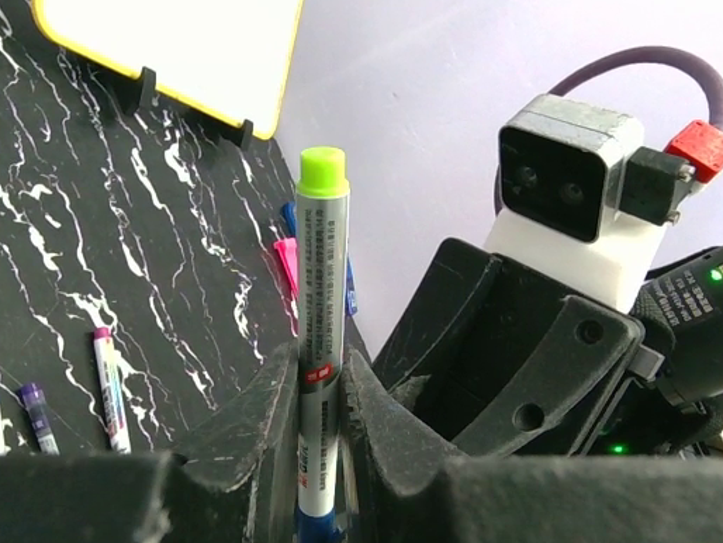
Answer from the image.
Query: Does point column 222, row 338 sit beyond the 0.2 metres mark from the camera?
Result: Yes
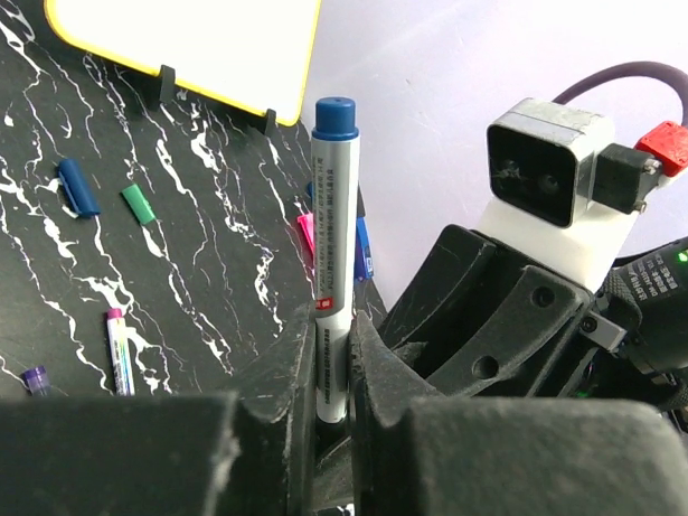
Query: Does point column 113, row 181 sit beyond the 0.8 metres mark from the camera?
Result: No
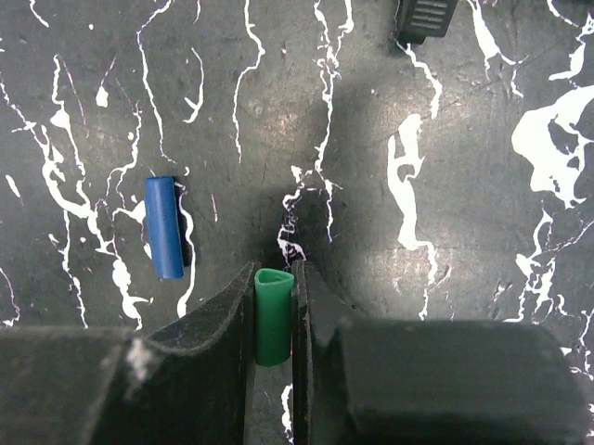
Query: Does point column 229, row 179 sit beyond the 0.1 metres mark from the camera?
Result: Yes
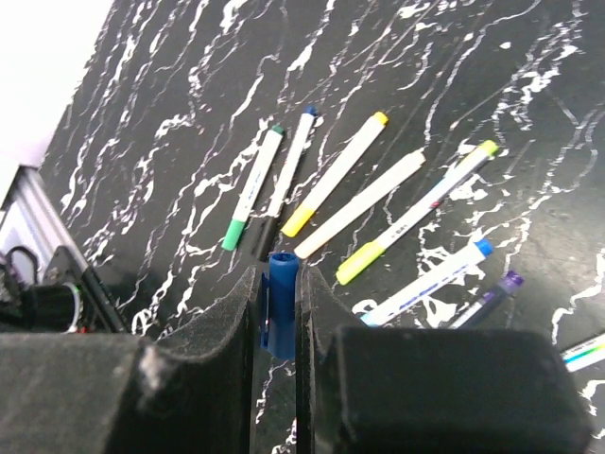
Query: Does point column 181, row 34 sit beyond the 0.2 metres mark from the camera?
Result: Yes
